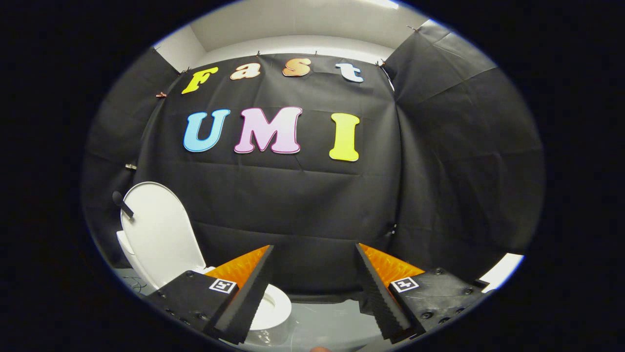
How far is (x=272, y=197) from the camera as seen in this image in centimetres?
75.7

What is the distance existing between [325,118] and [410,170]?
1.890ft

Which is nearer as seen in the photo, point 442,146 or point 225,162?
point 442,146

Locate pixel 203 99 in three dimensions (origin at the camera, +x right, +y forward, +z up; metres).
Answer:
(-0.834, 0.795, 0.700)

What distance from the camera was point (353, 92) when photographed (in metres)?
0.894

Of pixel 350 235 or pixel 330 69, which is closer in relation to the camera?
pixel 350 235

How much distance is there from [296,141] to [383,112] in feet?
2.013

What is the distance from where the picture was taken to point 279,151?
78.9 centimetres

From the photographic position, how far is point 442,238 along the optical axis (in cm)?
52.7

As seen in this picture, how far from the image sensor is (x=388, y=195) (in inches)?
32.00

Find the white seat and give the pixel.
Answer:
(273, 305)

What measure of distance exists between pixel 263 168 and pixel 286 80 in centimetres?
71.2

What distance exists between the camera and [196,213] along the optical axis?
2.283 ft

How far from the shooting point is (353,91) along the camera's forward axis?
0.895 meters

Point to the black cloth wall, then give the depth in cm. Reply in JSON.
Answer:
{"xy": [302, 205], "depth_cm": 76.5}

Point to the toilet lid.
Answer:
(158, 229)

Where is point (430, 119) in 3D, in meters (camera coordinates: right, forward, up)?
(0.616, 0.640, 0.394)

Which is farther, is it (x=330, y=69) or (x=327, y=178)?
(x=330, y=69)

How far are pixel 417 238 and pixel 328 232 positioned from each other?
46.8cm

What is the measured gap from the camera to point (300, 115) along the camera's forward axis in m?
0.825
